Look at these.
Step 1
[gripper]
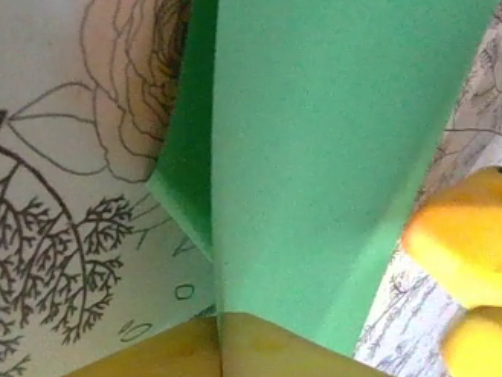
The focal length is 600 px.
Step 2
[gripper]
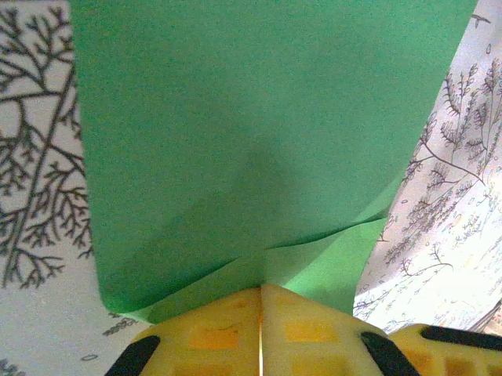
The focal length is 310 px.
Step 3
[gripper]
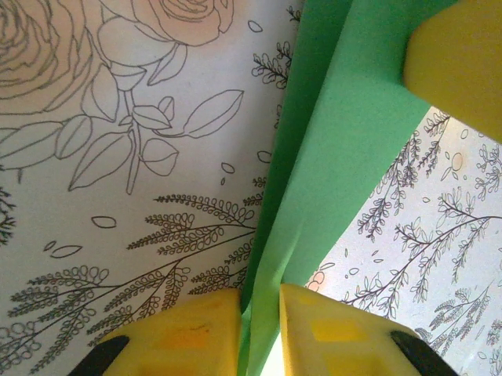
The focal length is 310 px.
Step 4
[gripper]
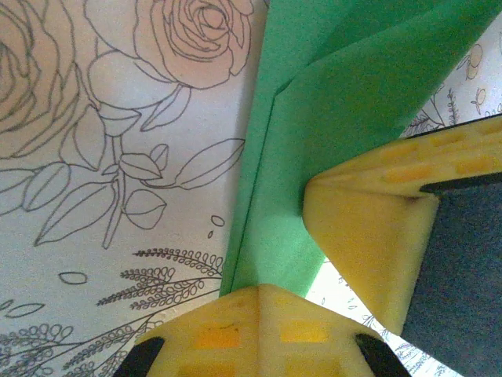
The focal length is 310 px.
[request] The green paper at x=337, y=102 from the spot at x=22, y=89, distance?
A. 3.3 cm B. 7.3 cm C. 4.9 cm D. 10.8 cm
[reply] B
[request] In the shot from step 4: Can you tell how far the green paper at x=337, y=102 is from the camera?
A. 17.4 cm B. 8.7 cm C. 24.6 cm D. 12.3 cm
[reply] B
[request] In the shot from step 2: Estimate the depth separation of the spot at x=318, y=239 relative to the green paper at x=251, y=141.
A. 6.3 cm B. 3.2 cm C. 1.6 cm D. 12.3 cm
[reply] B
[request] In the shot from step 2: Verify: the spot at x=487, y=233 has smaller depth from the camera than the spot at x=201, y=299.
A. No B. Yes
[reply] A
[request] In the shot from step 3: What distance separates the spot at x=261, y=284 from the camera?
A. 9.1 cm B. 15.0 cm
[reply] A
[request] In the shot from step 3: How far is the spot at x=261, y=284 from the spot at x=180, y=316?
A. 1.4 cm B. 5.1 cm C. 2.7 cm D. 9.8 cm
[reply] C
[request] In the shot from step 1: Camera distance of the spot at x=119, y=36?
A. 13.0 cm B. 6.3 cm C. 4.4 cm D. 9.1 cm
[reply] B
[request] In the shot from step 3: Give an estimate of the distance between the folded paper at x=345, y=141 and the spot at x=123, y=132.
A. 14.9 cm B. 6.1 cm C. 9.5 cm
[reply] B
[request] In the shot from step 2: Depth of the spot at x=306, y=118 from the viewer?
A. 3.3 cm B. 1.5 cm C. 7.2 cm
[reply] C
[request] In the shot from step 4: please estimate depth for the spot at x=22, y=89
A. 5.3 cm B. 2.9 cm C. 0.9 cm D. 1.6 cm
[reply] A
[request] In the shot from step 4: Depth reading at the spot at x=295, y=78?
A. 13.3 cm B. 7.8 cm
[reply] B
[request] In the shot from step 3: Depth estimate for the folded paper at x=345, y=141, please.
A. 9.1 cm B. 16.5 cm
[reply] A
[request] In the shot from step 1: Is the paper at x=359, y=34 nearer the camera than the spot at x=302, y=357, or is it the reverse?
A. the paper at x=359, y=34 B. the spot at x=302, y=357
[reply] B
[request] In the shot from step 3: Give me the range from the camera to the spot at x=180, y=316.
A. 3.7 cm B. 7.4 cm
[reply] B
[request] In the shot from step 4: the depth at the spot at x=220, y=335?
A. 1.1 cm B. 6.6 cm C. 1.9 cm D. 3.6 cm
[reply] B
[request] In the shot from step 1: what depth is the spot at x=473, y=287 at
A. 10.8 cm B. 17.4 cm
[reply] B
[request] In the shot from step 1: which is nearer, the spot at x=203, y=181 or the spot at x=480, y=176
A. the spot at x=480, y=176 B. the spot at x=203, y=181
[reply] B
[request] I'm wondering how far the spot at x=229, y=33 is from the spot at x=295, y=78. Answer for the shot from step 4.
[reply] 2.0 cm
